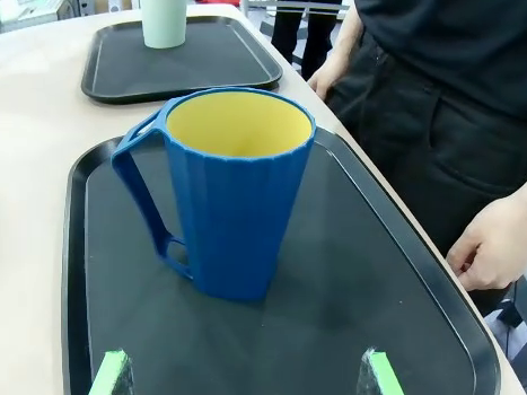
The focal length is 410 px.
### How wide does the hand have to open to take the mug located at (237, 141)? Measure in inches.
4.1 in

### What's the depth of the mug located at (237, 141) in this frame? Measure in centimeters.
23.6 cm

